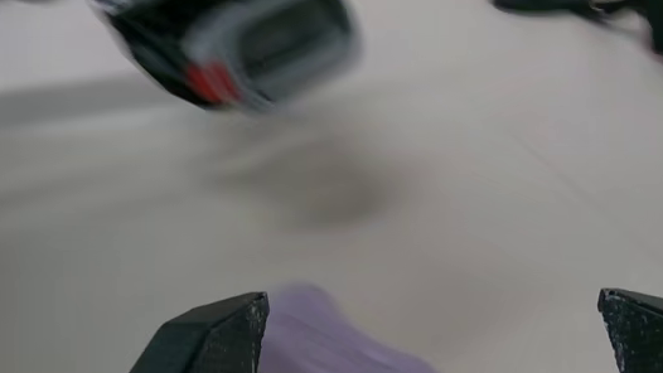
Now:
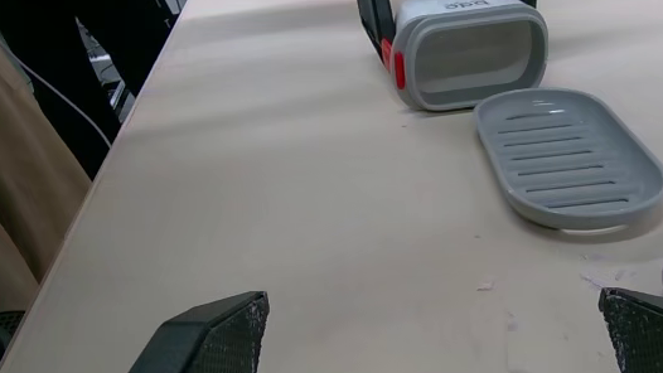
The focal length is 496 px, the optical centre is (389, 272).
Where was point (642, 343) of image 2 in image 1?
on the gripper
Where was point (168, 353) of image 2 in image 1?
on the gripper
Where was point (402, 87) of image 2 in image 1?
moved
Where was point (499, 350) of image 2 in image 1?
out of view
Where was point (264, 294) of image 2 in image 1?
on the gripper
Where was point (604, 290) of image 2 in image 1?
on the gripper
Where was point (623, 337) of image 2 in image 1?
on the gripper
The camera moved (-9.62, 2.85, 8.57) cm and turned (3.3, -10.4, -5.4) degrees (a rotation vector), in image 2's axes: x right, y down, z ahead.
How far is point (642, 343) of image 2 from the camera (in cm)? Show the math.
Same point in image 1: it moves with the camera, so can't triangulate
Depth: about 8.9 cm
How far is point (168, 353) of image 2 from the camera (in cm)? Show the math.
Same point in image 1: it moves with the camera, so can't triangulate
Depth: about 6.9 cm
